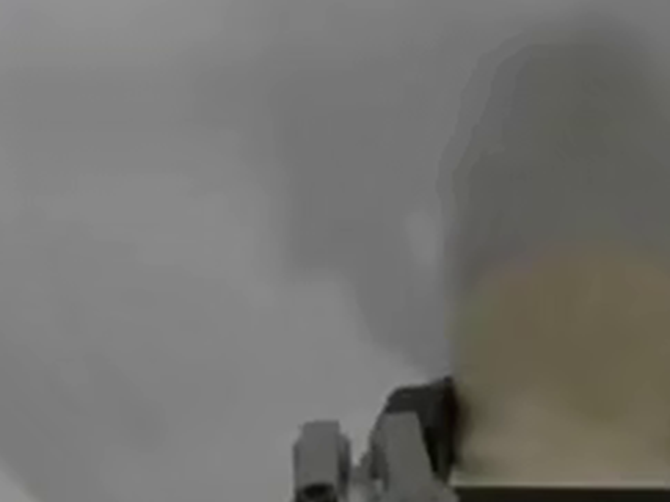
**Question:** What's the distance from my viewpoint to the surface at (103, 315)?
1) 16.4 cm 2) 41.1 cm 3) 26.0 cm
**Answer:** 3

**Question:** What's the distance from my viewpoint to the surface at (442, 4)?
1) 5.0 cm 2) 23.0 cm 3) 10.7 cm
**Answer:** 2

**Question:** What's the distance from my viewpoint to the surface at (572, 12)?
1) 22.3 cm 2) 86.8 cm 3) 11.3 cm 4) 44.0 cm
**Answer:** 1

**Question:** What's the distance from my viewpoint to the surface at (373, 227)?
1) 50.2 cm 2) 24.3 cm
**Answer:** 2

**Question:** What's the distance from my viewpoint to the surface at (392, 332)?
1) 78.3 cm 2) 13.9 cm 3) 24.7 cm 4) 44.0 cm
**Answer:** 3

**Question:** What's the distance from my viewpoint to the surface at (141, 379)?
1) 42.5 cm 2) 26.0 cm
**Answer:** 2

